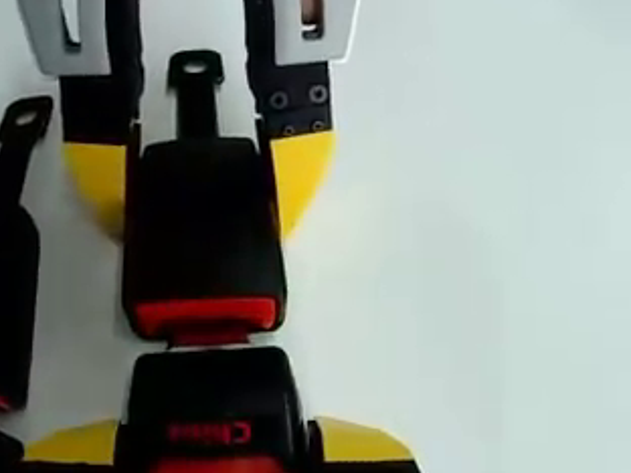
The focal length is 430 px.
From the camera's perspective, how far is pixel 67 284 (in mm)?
142

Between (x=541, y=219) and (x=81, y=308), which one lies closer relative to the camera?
(x=81, y=308)

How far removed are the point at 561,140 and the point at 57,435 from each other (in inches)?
12.29

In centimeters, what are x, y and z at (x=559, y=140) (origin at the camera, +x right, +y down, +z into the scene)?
(17.1, -6.3, 25.5)

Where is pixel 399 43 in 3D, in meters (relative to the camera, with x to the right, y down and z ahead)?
(0.063, -0.129, 0.269)

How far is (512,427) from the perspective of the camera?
14.9 cm

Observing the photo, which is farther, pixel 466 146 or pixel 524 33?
pixel 524 33

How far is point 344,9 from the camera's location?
0.12 meters

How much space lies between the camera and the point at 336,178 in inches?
7.62

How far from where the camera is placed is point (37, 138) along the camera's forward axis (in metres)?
0.17

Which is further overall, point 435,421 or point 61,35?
point 435,421

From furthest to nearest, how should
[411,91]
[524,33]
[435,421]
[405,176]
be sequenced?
[524,33]
[411,91]
[405,176]
[435,421]

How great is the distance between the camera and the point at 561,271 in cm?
19.5

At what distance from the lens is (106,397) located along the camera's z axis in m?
0.12

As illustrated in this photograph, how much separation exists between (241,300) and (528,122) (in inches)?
9.17

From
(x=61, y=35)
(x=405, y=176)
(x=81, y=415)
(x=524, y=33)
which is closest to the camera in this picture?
(x=61, y=35)

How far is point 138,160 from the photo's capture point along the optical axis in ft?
0.46

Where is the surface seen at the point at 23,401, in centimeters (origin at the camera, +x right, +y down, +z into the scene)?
(-9.2, 5.5, 10.8)

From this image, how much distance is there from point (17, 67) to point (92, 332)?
18.4cm

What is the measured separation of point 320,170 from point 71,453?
11.6 cm

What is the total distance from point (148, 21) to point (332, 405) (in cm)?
24.9

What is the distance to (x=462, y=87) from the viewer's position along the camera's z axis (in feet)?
0.84

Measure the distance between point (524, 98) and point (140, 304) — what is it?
11.11 inches
